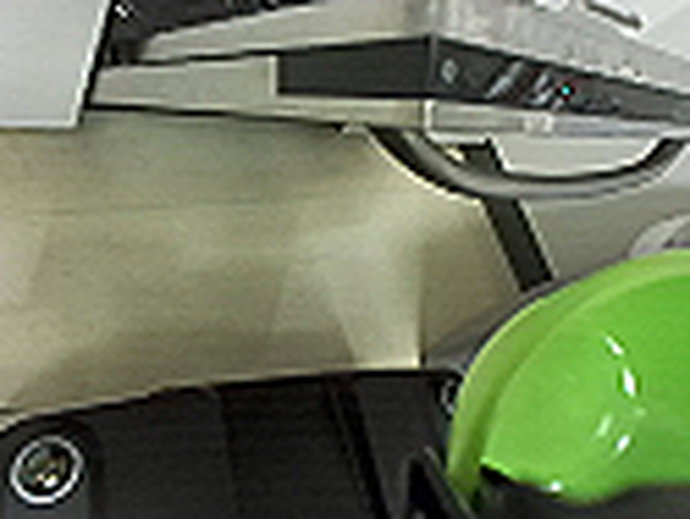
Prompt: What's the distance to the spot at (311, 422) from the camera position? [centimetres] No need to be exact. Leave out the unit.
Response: 68

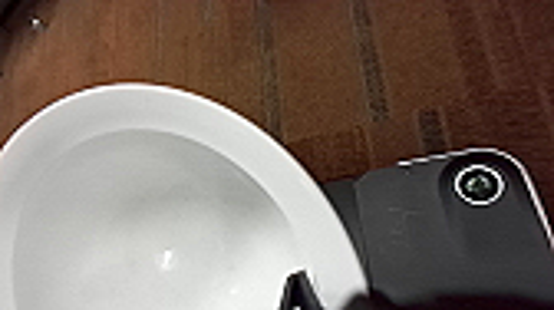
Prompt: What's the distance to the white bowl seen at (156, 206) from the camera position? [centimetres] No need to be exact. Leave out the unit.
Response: 17

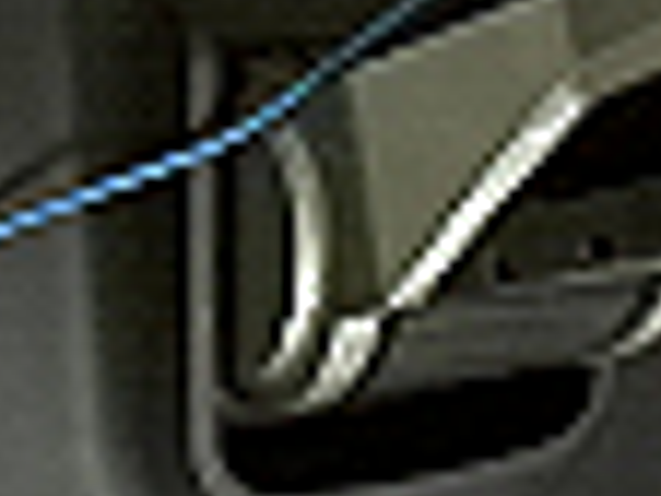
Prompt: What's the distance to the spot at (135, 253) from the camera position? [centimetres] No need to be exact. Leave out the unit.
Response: 40

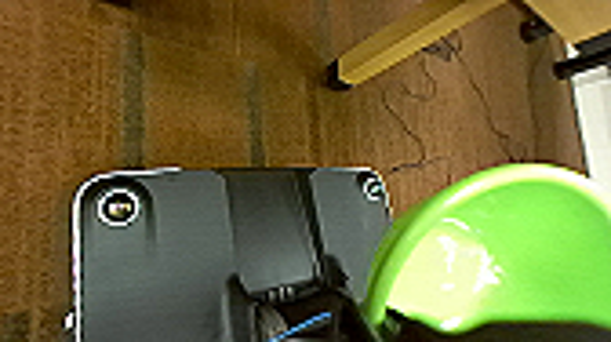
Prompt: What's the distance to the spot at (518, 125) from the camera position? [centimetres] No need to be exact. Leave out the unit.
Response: 200

